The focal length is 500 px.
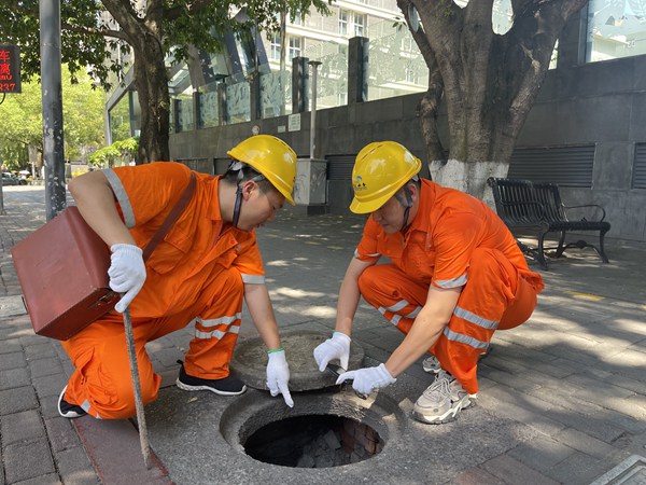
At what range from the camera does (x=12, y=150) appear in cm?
4453

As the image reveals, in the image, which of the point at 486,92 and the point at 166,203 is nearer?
the point at 166,203

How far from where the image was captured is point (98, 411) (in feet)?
6.65

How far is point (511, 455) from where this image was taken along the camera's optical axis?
192 cm

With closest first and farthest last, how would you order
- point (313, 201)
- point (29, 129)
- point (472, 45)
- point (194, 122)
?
1. point (472, 45)
2. point (313, 201)
3. point (194, 122)
4. point (29, 129)

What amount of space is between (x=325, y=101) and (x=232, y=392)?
36.7 ft

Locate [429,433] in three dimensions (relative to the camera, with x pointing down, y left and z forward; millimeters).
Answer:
(786, -436, 2076)

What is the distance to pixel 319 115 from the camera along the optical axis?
12.6 m

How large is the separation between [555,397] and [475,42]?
4625 millimetres

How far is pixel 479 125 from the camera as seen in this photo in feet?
19.9

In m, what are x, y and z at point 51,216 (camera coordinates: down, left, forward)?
(-0.21, 2.14, 3.98)

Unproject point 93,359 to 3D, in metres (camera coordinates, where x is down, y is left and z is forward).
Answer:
(0.47, 0.93, 2.03)

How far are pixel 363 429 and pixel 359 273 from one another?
0.79m

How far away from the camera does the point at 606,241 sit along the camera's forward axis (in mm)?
7641

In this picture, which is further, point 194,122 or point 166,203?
point 194,122

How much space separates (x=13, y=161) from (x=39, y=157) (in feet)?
7.81

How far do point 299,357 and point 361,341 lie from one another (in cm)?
68

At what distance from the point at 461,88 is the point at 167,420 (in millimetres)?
5258

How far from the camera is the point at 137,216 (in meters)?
2.03

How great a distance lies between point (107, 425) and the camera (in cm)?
213

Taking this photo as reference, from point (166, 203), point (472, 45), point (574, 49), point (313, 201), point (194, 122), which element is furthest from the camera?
point (194, 122)

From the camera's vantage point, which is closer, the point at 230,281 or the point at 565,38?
the point at 230,281

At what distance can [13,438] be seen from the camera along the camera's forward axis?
2.03 m
